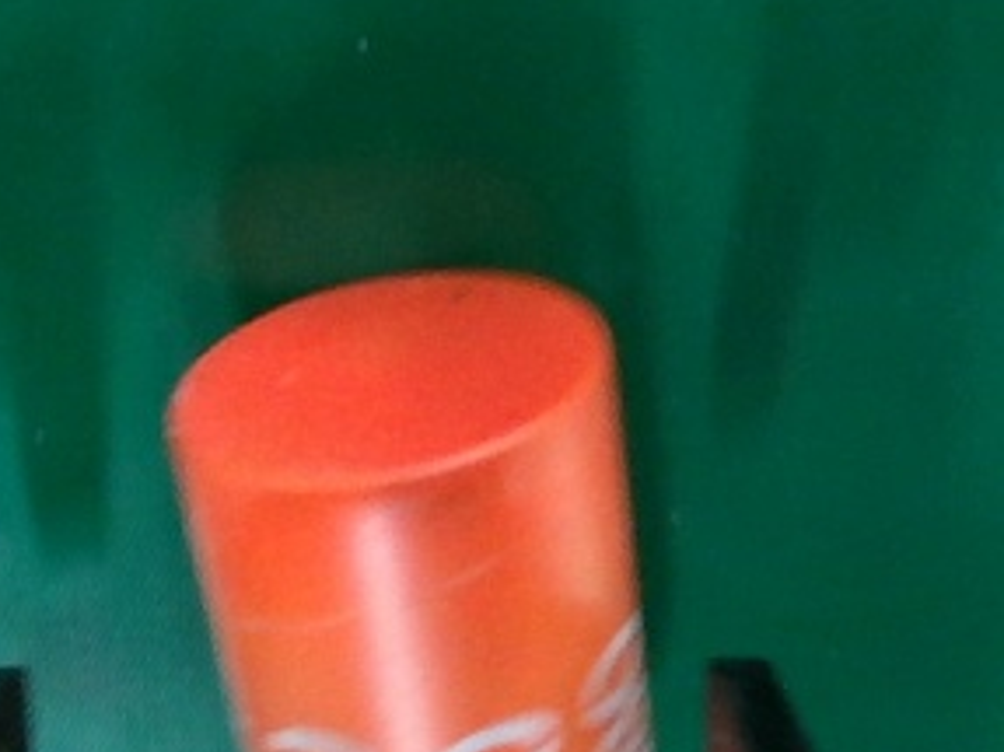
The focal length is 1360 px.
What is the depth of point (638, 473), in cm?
17.1
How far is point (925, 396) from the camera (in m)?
0.17
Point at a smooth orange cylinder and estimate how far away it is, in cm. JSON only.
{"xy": [397, 449], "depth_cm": 12.7}
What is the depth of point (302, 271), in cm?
15.6
